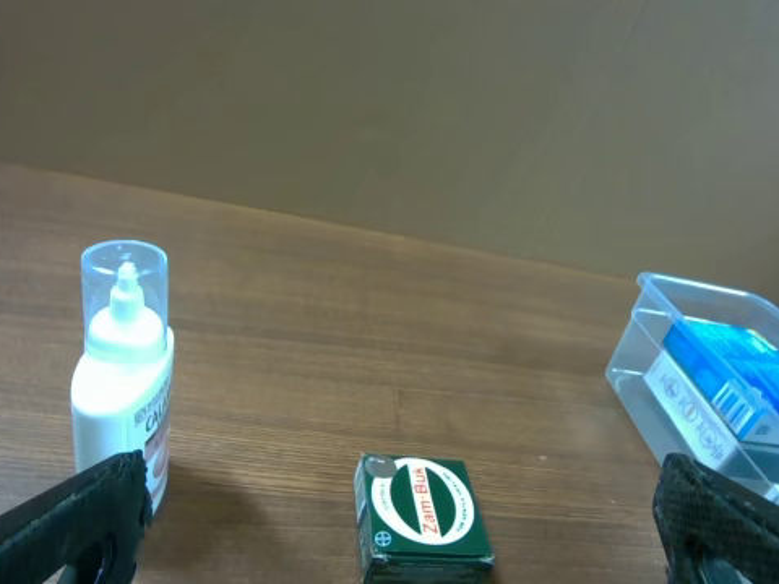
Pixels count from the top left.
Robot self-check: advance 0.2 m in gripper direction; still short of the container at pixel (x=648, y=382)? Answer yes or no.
Yes
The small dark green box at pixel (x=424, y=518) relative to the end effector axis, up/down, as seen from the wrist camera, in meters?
Down by 0.144 m
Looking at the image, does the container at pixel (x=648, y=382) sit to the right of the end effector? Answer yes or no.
Yes
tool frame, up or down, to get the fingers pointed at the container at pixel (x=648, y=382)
Down
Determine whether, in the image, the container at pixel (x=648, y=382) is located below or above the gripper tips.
Above
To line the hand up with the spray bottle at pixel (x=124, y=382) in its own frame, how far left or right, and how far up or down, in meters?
Left by 0.105 m and down by 0.044 m
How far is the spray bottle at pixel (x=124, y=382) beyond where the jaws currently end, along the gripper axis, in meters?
0.090 m
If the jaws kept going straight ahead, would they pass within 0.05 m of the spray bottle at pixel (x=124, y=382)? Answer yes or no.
No
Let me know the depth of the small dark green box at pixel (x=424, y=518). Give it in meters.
0.263 m
